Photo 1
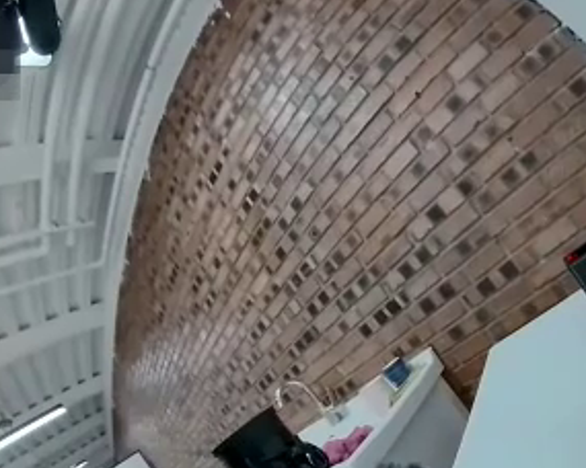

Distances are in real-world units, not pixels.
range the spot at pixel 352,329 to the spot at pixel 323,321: 12.1 cm
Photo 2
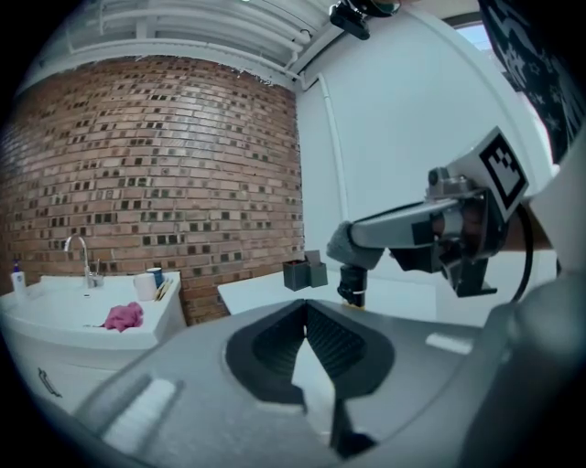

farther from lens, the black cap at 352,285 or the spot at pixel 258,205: The spot at pixel 258,205
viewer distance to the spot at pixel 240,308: 41.3 cm
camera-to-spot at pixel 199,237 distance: 63.5 cm
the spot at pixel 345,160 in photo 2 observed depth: 74.2 cm
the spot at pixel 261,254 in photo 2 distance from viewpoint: 84.9 cm
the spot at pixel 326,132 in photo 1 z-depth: 99.0 cm
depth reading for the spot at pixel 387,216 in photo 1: 87.2 cm
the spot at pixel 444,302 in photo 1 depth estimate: 76.6 cm
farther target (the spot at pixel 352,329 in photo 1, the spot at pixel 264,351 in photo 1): The spot at pixel 264,351 in photo 1
